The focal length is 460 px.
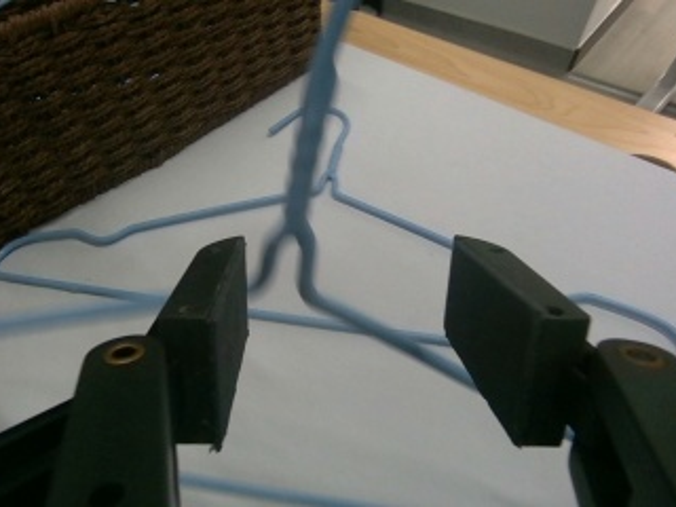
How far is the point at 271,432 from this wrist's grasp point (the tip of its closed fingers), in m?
0.129

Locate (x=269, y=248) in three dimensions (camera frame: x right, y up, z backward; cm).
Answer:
(-4.3, 0.3, -28.1)

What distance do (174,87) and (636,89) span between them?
1.573 m

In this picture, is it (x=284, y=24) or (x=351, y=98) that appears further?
(x=351, y=98)

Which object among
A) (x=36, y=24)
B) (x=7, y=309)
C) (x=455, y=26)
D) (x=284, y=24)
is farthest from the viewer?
(x=455, y=26)

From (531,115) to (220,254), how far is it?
37.3 cm

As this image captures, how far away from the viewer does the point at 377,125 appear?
35.7 centimetres

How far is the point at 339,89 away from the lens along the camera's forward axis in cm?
38.7

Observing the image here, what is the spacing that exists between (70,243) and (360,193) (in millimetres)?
192

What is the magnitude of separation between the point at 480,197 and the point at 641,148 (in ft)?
0.527

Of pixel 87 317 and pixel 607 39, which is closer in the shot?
pixel 87 317

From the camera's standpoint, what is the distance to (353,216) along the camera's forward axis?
29.8 centimetres

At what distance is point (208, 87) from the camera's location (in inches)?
12.93

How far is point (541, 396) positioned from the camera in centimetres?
7.9

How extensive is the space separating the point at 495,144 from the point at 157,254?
249 millimetres

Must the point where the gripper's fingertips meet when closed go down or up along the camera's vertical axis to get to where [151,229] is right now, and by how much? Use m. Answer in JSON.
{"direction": "up", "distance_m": 0.024}

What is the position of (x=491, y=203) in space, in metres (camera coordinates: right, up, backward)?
(0.099, 0.032, -0.306)

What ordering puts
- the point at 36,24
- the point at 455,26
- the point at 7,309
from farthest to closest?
the point at 455,26 > the point at 7,309 > the point at 36,24

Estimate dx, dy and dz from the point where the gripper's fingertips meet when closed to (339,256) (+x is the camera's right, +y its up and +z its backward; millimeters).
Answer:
(0, 7, -165)

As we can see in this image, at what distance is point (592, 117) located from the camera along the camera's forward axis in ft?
1.297

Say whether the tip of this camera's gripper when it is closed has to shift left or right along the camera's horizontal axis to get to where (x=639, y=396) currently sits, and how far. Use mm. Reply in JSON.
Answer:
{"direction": "right", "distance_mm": 39}

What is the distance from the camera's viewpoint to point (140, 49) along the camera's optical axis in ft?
0.904

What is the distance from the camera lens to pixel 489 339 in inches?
3.58

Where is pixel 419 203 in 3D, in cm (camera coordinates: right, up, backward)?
(5.3, 3.2, -30.5)

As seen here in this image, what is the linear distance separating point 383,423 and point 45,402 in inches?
6.63

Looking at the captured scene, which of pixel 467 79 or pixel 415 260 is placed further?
pixel 467 79

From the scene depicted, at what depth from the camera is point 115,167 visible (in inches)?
11.98
